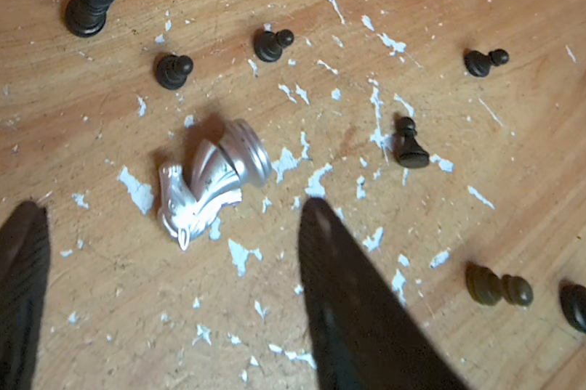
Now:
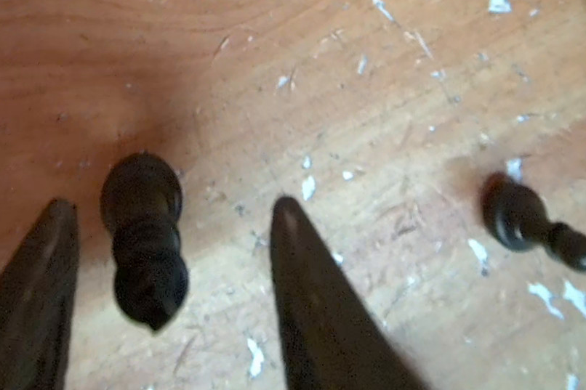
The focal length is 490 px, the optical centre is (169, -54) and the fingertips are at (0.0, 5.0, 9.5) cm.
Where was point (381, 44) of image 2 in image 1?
out of view
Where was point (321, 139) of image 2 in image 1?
[174, 3]
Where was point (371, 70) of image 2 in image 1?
out of view
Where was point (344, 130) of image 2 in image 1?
[185, 0]
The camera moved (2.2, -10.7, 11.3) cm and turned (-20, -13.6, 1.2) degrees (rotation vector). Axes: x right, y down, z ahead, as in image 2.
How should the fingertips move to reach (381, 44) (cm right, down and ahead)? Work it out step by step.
Match in image 1: out of view, so can't triangulate
Estimated depth ≈ 13.0 cm
Right of the camera = (x - centre x) · depth / focal length = (381 - 169) · 13.0 / 490 = 5.6 cm
Down from the camera = (y - centre y) · depth / focal length = (44 - (-54)) · 13.0 / 490 = 2.6 cm
From the fingertips = (right, down, depth) - fingertips = (5.6, 2.6, 13.0) - (0.0, 5.0, 9.5) = (5.6, -2.4, 3.5) cm
Would closing now pinch that exact spot? no
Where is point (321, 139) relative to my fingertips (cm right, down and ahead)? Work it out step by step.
Match in image 1: (174, 3)
Lens distortion: small
With the camera's turn undone = (174, 3) rotated by (20, 13.6, -1.2) degrees = (295, -174)
Parallax in y = -174 - 139 = -313 px
Pixels from centre = -174 - (-54) = -120 px
Depth = (focal length · move down - pixels from centre · move ahead) / parallax = (490 · (-10.7) - (-120) · 11.3) / (-313) = (-5243 - (-1356)) / (-313) = -3887 / (-313) = 12.4 cm
Right of the camera ≈ 3.8 cm
Down from the camera ≈ 4.6 cm
From the fingertips = (right, down, depth) - fingertips = (3.8, 4.6, 12.4) - (0.0, 5.0, 9.5) = (3.8, -0.4, 2.9) cm
Would closing now pinch that exact spot? no
